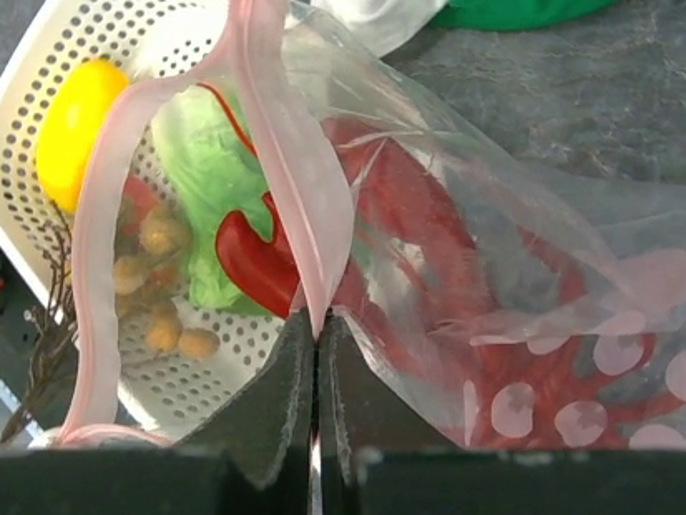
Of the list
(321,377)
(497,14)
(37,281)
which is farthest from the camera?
(37,281)

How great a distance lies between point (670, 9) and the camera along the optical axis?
1.194 ft

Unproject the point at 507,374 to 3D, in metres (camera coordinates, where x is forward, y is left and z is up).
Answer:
(0.321, -0.080, -0.057)

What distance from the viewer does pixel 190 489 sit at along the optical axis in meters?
0.034

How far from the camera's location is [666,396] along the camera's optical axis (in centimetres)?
33.6

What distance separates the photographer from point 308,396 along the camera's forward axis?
3.85 inches

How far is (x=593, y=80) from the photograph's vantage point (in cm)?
37.8

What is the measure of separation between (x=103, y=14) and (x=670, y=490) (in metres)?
0.535

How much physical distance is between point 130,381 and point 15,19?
432 millimetres

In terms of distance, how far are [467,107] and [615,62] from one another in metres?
0.088

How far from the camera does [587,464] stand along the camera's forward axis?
3.5cm

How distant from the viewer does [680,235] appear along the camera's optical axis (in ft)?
1.129

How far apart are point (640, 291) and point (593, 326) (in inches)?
1.25

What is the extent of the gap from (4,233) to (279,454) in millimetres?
451

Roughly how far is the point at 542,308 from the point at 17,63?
16.18 inches

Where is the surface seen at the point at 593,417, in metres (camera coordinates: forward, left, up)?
(0.335, -0.128, -0.082)

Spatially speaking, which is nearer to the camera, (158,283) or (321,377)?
(321,377)

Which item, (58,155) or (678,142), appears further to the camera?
(58,155)

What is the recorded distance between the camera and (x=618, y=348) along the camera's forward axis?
33.8 cm

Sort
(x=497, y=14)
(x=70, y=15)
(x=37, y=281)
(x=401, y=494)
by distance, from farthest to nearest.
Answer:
(x=70, y=15) > (x=37, y=281) > (x=497, y=14) > (x=401, y=494)

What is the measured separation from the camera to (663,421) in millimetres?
336

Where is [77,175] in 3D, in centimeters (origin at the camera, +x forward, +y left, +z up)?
(48.9, 20.3, 6.3)

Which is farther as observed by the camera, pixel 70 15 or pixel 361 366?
pixel 70 15
